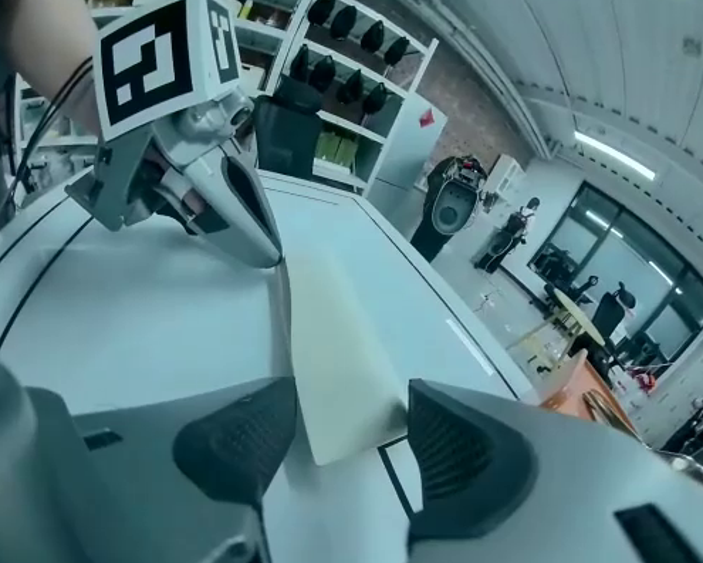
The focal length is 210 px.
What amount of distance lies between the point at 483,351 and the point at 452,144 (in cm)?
326.4

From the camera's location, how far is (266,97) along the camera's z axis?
32.14 inches

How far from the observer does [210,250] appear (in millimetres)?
181

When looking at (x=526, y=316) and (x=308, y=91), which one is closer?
(x=308, y=91)

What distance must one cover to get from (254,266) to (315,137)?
1.391 metres

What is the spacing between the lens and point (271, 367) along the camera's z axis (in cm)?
12.4

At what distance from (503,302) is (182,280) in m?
3.340

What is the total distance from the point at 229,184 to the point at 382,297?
177mm

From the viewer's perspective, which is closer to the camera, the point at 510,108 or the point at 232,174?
the point at 232,174

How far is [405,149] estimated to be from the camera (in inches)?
69.00

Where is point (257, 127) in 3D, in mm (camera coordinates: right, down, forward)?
(-468, -760, 865)

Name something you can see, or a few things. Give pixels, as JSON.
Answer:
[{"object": "case", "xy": [334, 354]}]

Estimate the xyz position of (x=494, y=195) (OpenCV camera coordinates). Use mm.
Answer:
(2486, -1482, 3113)

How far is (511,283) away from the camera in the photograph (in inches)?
138.45

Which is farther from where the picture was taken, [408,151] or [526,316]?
[526,316]

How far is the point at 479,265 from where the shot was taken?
3300 mm

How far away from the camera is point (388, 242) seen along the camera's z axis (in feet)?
1.176

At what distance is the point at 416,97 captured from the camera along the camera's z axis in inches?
55.77
